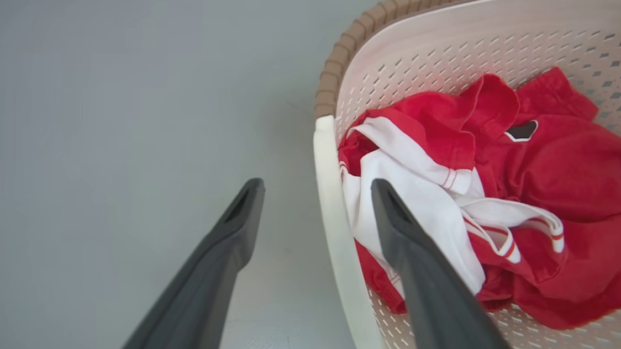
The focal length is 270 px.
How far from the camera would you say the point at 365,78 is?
7.03 inches

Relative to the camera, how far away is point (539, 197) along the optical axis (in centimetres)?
22.0

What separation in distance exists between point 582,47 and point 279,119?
0.26 m

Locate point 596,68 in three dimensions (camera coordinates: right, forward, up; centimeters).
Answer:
(23.6, 21.1, 8.7)

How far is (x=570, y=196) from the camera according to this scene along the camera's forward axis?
0.21 meters

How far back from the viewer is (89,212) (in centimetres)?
26.0

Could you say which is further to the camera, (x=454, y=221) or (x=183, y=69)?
(x=183, y=69)

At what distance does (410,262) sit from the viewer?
0.07 m

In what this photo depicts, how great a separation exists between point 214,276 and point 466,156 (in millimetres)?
206

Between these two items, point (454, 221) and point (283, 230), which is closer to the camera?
point (454, 221)

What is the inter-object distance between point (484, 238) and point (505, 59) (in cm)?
14.0

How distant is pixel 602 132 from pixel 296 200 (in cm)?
26.3

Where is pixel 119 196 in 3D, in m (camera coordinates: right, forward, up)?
(-0.191, 0.266, -0.022)

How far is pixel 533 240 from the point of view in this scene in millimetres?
176

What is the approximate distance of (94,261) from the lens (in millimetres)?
252

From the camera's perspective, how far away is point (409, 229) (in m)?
0.08

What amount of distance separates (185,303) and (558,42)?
289 mm

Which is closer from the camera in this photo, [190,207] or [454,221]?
[454,221]

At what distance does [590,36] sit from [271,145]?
27.0 cm

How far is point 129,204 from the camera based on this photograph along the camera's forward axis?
265mm

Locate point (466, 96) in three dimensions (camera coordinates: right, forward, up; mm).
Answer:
(129, 222, 65)
